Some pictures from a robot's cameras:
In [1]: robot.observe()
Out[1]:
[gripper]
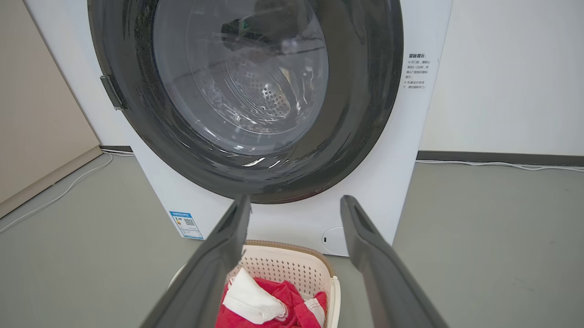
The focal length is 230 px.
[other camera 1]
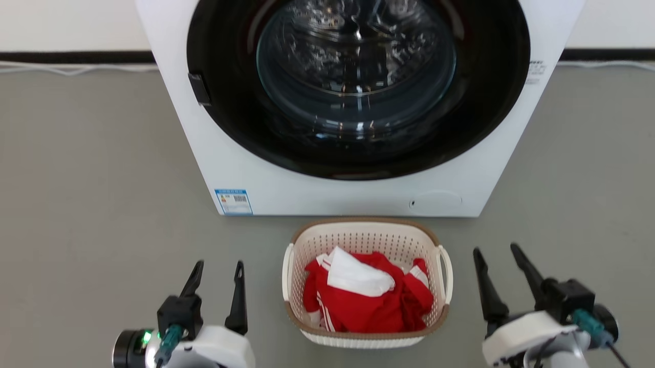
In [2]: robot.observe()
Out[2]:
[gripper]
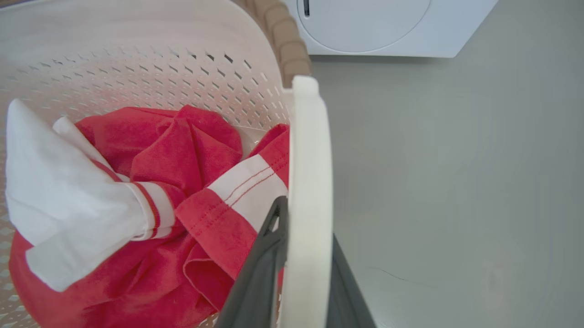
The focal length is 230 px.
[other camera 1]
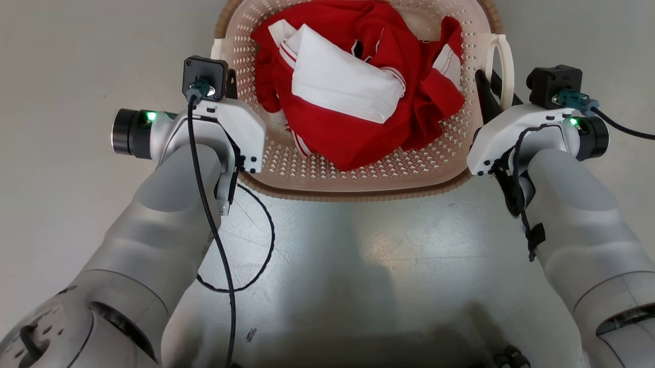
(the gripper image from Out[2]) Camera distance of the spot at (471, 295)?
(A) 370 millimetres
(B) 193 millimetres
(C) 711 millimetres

B

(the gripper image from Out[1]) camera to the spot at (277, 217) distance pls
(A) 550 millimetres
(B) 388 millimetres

A

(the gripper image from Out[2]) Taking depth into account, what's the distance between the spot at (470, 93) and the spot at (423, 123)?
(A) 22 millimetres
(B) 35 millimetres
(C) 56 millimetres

C

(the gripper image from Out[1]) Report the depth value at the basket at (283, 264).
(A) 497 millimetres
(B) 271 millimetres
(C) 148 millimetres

A

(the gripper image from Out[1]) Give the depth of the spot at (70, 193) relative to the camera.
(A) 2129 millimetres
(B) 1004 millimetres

B

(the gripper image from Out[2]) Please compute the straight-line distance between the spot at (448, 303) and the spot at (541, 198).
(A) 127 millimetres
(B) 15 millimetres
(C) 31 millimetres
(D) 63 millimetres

A

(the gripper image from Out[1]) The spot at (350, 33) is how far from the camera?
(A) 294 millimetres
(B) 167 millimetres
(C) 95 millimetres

A

